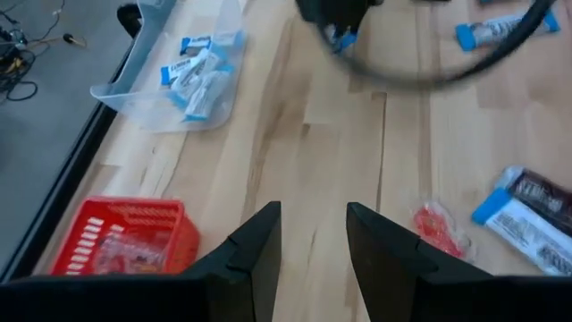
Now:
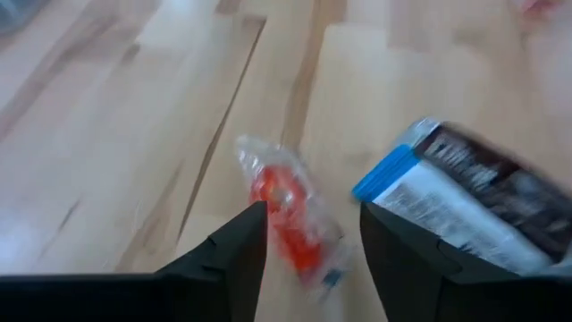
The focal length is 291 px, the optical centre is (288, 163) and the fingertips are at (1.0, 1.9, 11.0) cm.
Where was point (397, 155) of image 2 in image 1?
[497, 194]
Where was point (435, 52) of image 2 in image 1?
[516, 108]
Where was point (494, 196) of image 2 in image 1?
[563, 219]
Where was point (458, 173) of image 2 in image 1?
[538, 204]
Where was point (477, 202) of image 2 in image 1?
[551, 223]
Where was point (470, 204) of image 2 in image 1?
[546, 224]
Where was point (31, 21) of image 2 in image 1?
[232, 114]
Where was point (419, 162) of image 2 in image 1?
[512, 197]
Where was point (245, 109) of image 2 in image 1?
[391, 169]
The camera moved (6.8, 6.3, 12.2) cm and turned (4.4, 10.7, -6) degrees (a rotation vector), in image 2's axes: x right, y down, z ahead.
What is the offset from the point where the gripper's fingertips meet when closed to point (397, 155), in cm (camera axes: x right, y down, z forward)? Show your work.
In image 1: (497, 194)
Lens distortion: small
Without the rotation = (497, 194) rotated by (-4.4, -10.7, 6) degrees = (421, 230)
Parallax in y = 230 - 155 = 75 px
Pixels from centre = 230 - 163 = 67 px
Depth = (focal length * move down - pixels from centre * move ahead) / parallax = (291 * 6.3 - 67 * 12.2) / 75 = (1833.3 - 817.4) / 75 = 1015.9 / 75 = 13.5 cm
Right of the camera = (x - centre x) * depth / focal length = (397 - 288) * 13.5 / 291 = 5.1 cm
Down from the camera = (y - centre y) * depth / focal length = (155 - 163) * 13.5 / 291 = -0.4 cm
Offset = (right, down, depth) - fingertips = (5.1, -0.4, 13.5) - (1.0, 1.9, 11.0) = (4.1, -2.3, 2.5) cm
Is that point where the fingertips would close? no
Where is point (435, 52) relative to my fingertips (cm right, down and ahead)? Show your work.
In image 1: (516, 108)
Lens distortion: small
Without the rotation = (516, 108) rotated by (-4.4, -10.7, 6) degrees = (440, 154)
Parallax in y = 154 - 52 = 102 px
Pixels from centre = 154 - 163 = -9 px
Depth = (focal length * move down - pixels from centre * move ahead) / parallax = (291 * 6.3 - (-9) * 12.2) / 102 = (1833.3 - (-109.8)) / 102 = 1943.1 / 102 = 19.1 cm
Right of the camera ~ 9.8 cm
Down from the camera ~ -7.4 cm
Offset = (right, down, depth) - fingertips = (9.8, -7.4, 19.1) - (1.0, 1.9, 11.0) = (8.8, -9.3, 8.1) cm
Is that point where the fingertips would close? no
